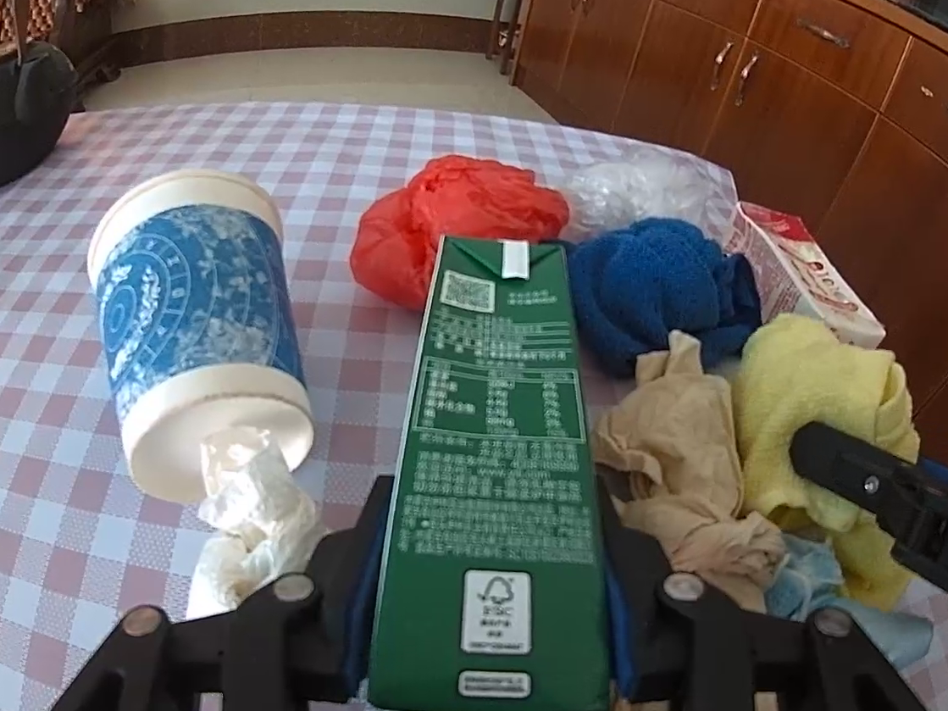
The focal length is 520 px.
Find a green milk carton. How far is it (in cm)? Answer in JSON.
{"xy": [488, 627], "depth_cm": 7.4}
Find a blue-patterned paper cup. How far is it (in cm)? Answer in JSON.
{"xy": [186, 252], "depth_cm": 12.2}
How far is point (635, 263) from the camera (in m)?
0.192
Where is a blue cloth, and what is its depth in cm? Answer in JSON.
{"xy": [648, 280], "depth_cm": 18.9}
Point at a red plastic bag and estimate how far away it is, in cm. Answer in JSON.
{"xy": [459, 195], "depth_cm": 18.5}
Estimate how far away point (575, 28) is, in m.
1.487
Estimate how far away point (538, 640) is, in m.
0.073
